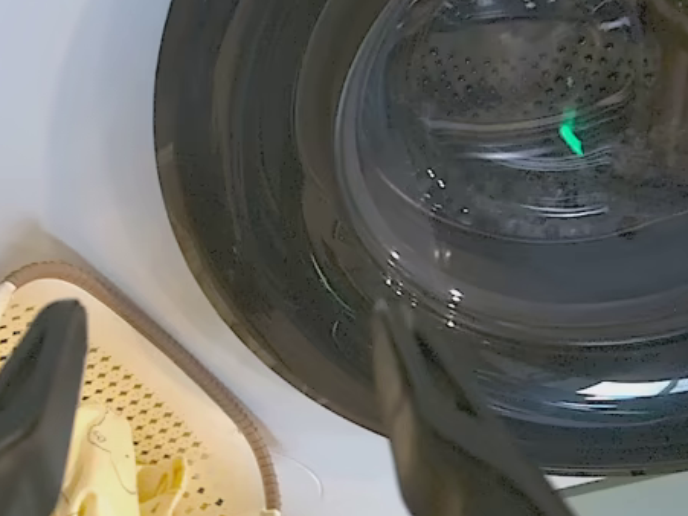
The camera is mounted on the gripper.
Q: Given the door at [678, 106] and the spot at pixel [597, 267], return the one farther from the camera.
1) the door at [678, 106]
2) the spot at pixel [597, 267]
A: 2
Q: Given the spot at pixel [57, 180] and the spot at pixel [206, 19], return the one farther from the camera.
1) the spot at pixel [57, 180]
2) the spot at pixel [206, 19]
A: 1
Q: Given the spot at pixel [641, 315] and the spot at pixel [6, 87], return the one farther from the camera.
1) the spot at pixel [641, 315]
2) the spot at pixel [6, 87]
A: 1
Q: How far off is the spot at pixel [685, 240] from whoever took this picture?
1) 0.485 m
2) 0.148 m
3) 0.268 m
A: 1
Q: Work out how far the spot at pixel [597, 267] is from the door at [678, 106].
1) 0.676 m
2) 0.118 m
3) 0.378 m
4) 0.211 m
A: 2
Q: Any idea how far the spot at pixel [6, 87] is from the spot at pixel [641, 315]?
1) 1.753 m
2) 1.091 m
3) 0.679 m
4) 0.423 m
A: 4
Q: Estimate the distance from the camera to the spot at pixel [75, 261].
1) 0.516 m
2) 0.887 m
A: 1
